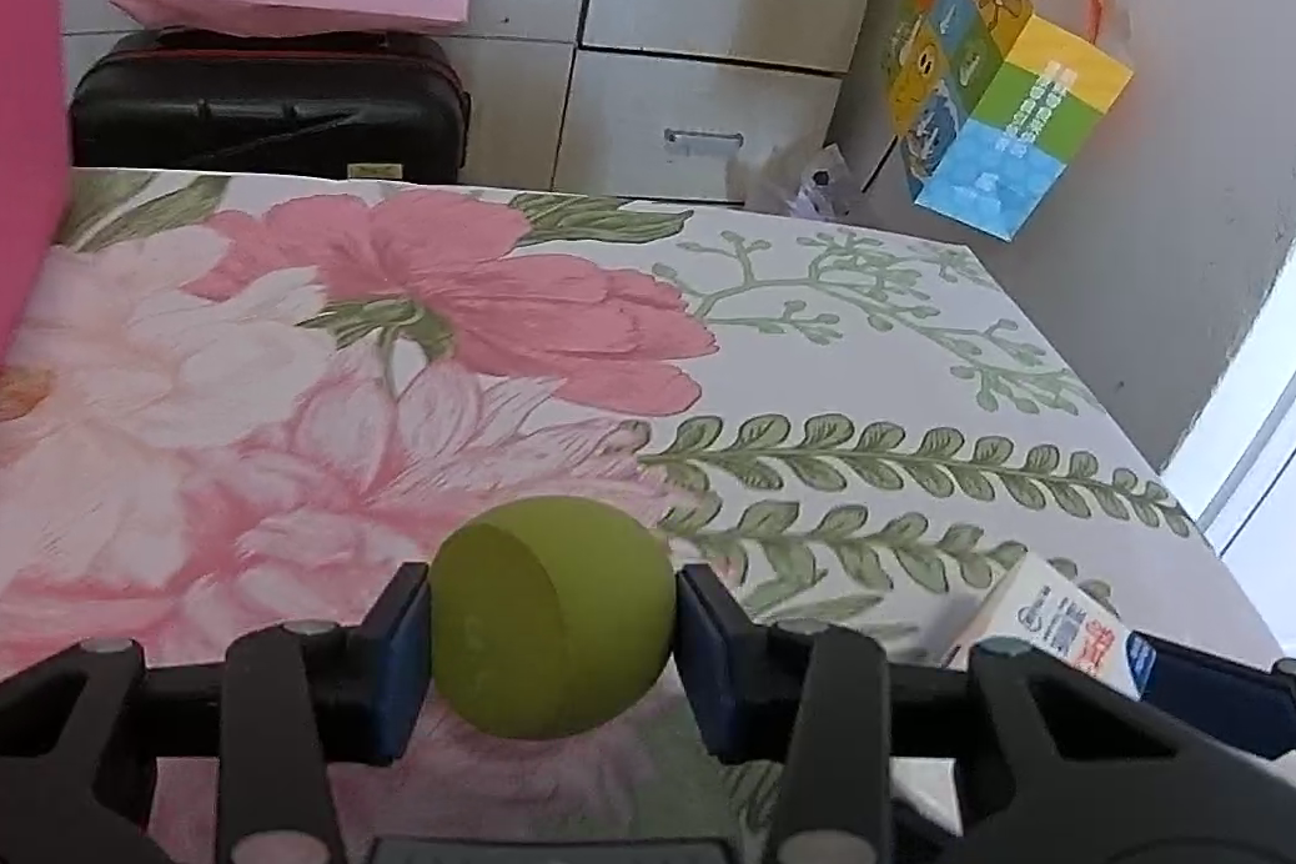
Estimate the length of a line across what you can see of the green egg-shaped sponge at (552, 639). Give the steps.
Actual span ≈ 3.7 cm
Opposite edges: (552, 497), (552, 737)
Span in pixels = 737 − 497 = 240 px
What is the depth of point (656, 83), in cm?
103.1
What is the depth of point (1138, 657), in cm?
16.9
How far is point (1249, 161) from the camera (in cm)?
50.2
